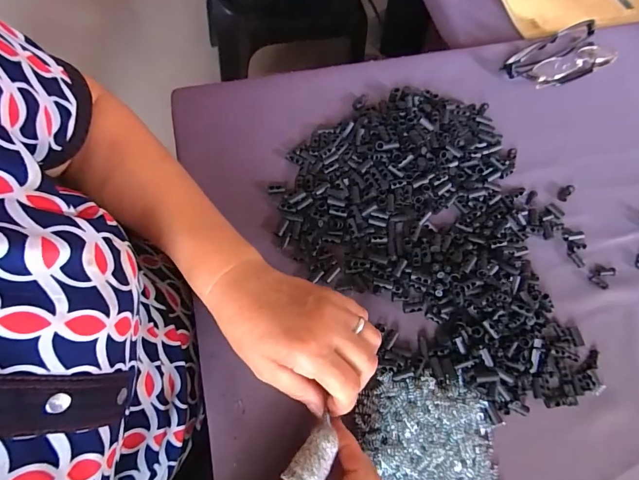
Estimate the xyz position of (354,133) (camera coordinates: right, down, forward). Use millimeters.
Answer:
(38, -116, 401)

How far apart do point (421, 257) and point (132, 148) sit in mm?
270

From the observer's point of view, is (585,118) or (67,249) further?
(585,118)

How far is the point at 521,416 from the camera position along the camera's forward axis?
317mm

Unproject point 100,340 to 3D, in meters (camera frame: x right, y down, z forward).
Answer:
(-0.125, 0.058, 0.212)

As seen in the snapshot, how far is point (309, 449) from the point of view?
0.247m

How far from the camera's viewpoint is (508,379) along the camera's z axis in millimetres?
316

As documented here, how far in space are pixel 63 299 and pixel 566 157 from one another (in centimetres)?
47.9

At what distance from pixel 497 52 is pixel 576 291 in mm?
302

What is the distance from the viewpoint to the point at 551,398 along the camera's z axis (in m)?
0.322

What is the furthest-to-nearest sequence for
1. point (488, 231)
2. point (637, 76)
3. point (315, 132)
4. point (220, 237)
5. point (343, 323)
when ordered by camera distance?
point (637, 76) > point (315, 132) > point (488, 231) > point (220, 237) > point (343, 323)

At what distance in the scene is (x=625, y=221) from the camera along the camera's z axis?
392 mm

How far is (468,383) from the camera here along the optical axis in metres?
0.316

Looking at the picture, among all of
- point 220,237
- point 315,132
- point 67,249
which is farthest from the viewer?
point 315,132

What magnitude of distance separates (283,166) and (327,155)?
0.047 metres

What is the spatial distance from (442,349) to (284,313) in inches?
6.15

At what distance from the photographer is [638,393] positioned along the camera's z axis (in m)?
0.331

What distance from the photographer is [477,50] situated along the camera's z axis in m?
0.462

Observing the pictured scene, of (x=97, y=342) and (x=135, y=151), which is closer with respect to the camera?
(x=97, y=342)

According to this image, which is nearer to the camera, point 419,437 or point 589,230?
point 419,437

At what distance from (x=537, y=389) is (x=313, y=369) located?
21.4cm

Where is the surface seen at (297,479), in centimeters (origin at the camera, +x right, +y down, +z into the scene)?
(-1.4, 15.0, 23.3)

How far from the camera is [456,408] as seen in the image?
30.3cm
